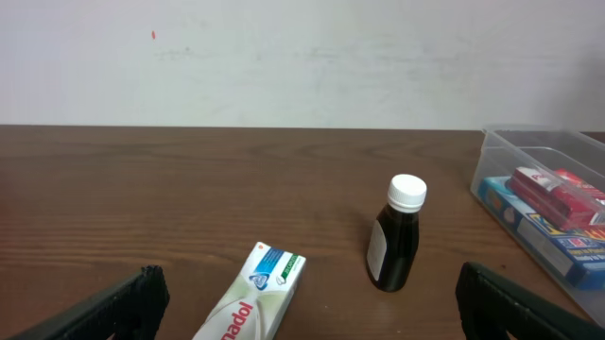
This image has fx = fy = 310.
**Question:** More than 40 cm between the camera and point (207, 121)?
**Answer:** Yes

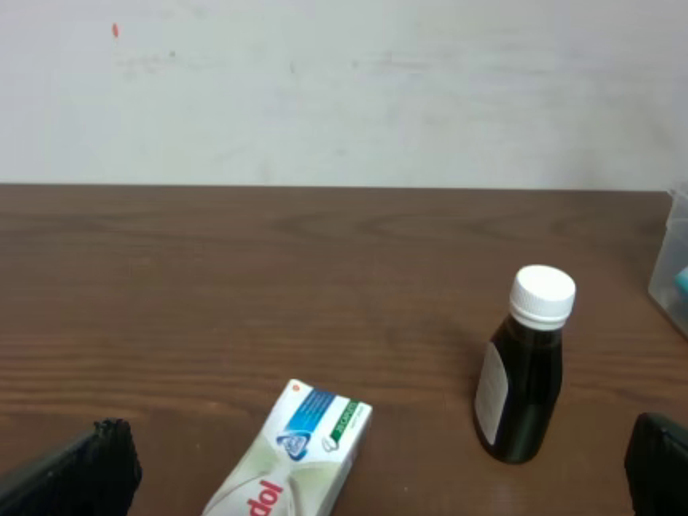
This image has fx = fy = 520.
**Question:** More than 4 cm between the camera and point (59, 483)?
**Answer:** Yes

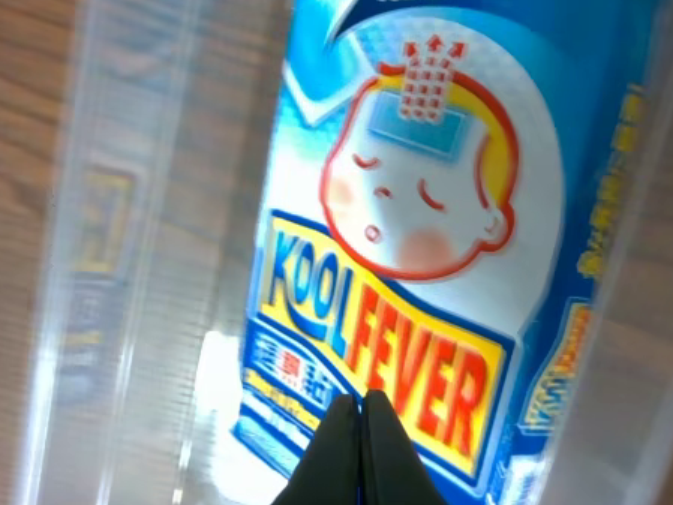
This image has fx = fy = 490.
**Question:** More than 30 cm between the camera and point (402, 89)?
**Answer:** No

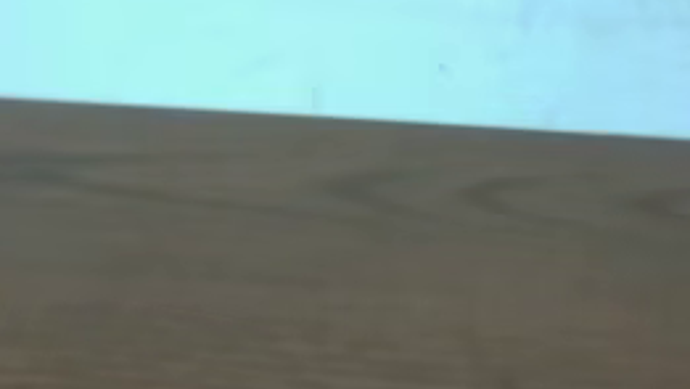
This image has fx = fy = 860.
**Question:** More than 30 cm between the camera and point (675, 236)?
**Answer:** Yes

